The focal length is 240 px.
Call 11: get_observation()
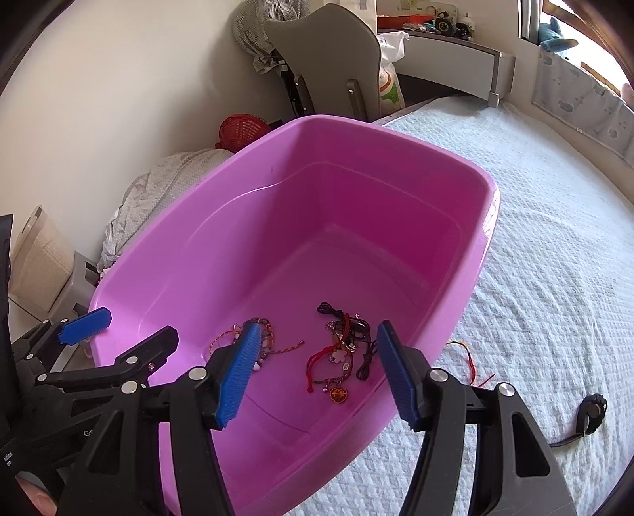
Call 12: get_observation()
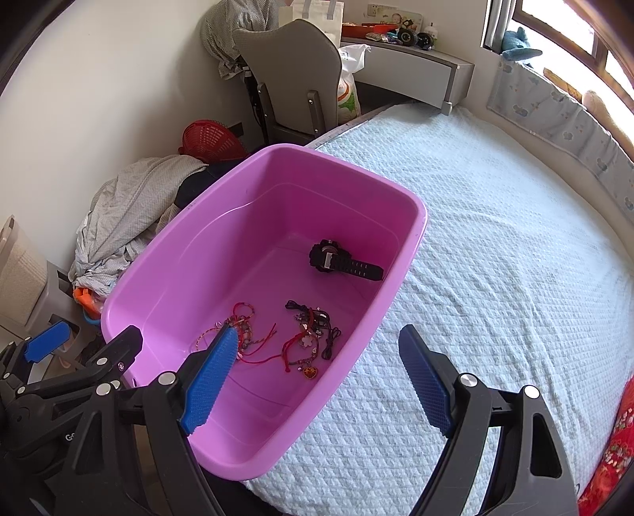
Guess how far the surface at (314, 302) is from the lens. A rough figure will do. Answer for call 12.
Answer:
40 cm.
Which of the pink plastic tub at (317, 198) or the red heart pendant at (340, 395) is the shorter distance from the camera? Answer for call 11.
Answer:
The red heart pendant.
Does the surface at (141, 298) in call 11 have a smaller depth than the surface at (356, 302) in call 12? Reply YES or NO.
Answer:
YES.
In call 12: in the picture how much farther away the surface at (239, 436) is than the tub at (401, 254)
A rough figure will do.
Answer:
7 cm.
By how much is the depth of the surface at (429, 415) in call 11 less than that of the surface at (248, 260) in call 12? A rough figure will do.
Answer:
35 cm.
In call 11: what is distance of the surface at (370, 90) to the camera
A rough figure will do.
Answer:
59 cm.
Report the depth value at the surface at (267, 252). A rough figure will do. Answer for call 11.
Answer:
34 cm.
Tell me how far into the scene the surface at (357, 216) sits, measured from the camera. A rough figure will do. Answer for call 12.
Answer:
35 cm.
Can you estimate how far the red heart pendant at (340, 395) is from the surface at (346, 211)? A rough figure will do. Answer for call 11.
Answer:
25 cm.
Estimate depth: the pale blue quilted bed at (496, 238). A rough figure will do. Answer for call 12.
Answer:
46 cm.
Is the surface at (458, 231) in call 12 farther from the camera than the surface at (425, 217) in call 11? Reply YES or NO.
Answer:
YES.
